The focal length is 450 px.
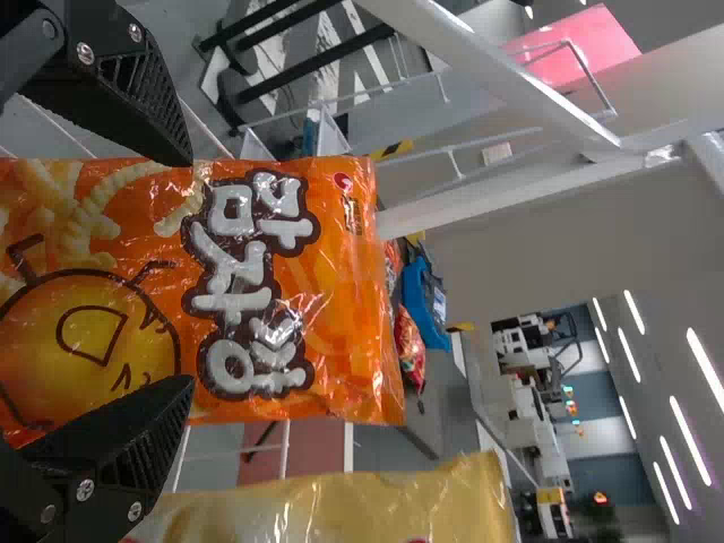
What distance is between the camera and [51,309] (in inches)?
7.73

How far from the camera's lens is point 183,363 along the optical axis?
211 mm

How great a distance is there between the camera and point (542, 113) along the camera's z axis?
0.758 ft

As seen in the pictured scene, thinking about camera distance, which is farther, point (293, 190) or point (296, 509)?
point (293, 190)

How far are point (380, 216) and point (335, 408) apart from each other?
0.127m

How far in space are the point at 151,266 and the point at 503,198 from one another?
7.82 inches

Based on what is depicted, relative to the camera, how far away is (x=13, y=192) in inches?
7.90

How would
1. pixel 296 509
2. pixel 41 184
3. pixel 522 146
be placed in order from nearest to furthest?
pixel 296 509 < pixel 41 184 < pixel 522 146

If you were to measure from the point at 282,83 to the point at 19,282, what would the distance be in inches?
88.95

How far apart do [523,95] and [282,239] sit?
0.467ft

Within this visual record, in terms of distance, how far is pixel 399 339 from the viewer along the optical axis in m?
1.256

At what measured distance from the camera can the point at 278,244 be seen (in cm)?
23.1

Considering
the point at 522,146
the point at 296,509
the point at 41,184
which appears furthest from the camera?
the point at 522,146

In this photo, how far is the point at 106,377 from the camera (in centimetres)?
19.9

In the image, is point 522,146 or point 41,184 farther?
point 522,146

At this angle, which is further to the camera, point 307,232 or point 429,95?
point 429,95

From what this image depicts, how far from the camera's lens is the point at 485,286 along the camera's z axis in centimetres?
205.0

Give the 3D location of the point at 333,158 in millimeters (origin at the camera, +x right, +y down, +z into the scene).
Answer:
(-21, -68, 277)

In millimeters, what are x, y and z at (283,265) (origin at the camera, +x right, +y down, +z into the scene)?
(-43, -2, 230)

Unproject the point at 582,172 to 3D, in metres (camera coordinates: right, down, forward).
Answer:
(0.123, -0.055, 0.254)

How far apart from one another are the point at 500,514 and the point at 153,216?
0.200 metres

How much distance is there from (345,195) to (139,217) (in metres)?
0.110

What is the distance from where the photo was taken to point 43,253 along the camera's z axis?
0.200 m
